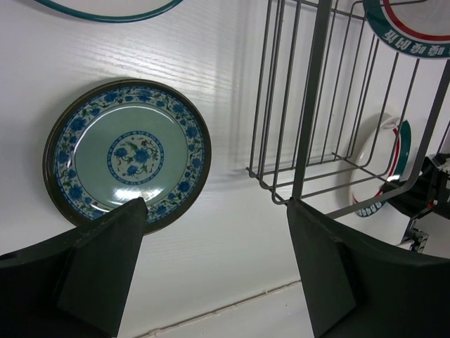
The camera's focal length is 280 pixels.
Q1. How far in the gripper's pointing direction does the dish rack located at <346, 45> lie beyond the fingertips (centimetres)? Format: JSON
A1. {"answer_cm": 28.8}

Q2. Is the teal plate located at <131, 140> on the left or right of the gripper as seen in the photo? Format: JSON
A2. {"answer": "left"}

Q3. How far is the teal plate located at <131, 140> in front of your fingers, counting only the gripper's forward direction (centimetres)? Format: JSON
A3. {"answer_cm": 10.3}

